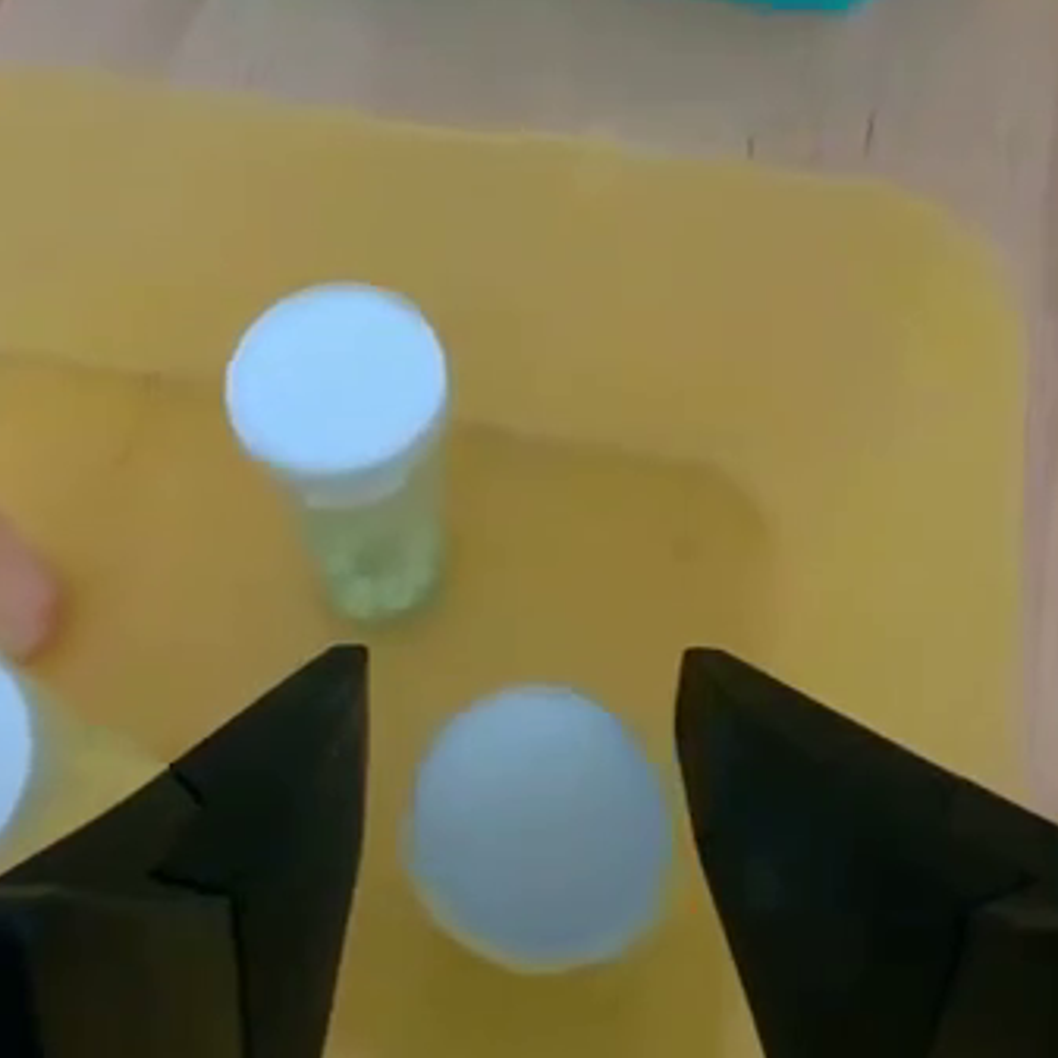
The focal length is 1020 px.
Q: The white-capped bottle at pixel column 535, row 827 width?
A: Around 2.4 cm
